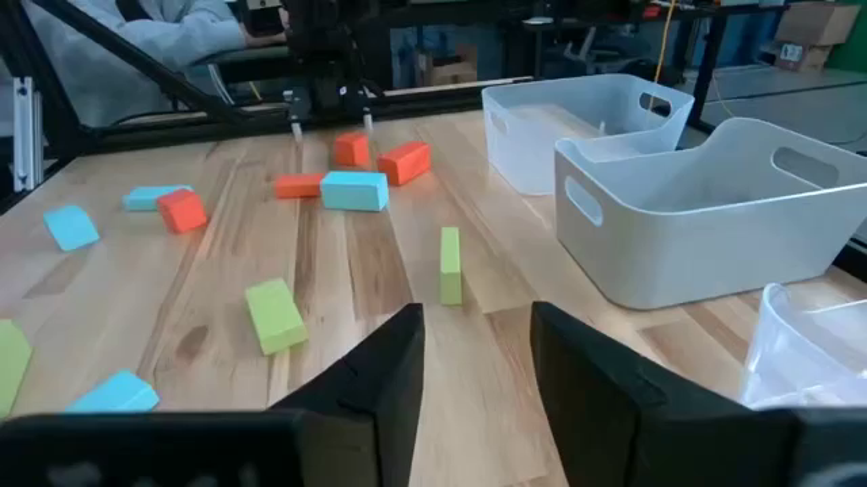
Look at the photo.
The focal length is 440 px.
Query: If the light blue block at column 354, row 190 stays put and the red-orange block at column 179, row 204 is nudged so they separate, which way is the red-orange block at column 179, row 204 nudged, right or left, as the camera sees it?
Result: Left.
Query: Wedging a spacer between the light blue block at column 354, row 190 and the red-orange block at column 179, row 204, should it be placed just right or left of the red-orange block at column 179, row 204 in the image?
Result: Right.
